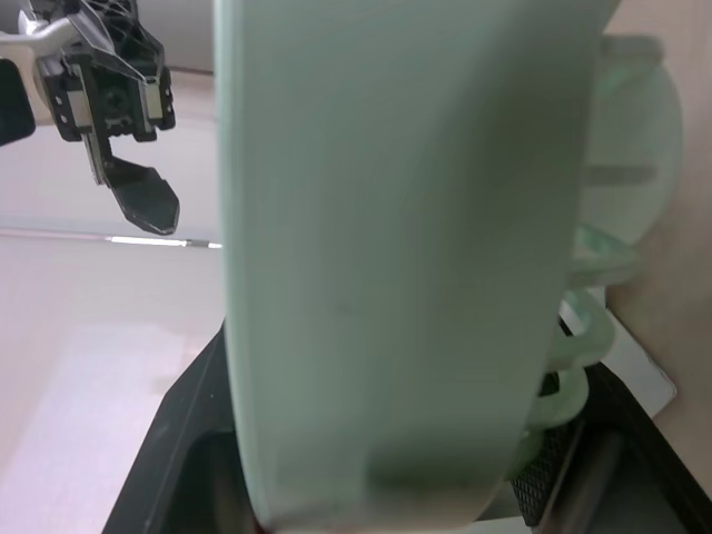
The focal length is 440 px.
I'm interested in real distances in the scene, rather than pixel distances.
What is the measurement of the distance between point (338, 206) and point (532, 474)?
0.054 metres

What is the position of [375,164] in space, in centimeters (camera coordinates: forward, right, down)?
(5.1, 0.2, -1.2)

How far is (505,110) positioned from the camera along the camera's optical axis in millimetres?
52

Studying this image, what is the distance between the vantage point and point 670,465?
6.0cm

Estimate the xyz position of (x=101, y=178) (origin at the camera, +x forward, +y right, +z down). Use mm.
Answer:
(241, -143, -49)

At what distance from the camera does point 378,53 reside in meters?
0.049

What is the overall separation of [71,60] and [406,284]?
24.3 cm

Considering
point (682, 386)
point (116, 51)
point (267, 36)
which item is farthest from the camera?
point (116, 51)

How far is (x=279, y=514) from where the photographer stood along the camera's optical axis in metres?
0.065

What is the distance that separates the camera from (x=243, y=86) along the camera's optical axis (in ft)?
0.156

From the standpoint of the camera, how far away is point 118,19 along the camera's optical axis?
206mm

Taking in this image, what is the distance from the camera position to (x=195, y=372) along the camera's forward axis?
70 mm

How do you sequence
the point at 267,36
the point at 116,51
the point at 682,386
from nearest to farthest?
the point at 267,36 → the point at 682,386 → the point at 116,51

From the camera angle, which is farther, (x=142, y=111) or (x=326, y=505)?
(x=142, y=111)

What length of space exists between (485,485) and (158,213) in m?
0.228

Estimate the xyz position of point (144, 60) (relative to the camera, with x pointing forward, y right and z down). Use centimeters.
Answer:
(21.1, -10.4, -10.0)

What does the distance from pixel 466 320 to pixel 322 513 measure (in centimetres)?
3.7

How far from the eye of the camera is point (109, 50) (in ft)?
0.669

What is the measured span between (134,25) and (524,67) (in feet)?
0.740

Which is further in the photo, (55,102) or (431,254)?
(55,102)

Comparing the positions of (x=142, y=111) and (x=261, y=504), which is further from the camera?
(x=142, y=111)

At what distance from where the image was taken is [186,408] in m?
0.065

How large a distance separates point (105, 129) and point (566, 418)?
263mm
